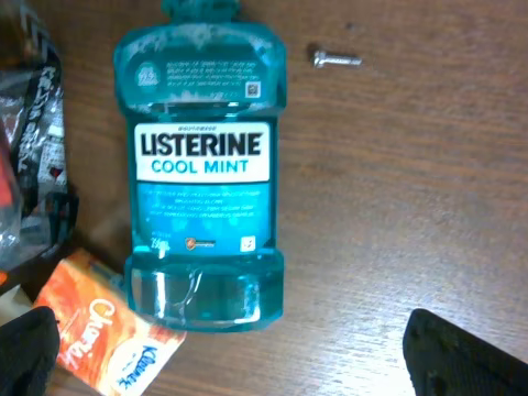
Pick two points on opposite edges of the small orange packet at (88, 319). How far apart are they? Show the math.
Real size ~ 7.2 cm
Endpoints: (45, 286), (158, 372)
Apparent size = sqrt((158 - 45)**2 + (372 - 286)**2) = 142 px
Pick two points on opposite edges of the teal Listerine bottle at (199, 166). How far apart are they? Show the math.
Real size ~ 6.6 cm
Endpoints: (128, 168), (277, 164)
Apparent size = sqrt((277 - 128)**2 + (168 - 164)**2) = 149 px
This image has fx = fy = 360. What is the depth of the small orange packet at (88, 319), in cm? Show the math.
Depth = focal length * real size / apparent size = 360 * 7.2 / 142 = 18.3 cm
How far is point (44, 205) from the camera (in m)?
0.175
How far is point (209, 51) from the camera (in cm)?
13.8
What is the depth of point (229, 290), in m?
0.157
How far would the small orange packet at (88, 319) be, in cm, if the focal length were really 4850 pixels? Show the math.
Depth = focal length * real size / apparent size = 4850 * 7.2 / 142 = 245.9 cm
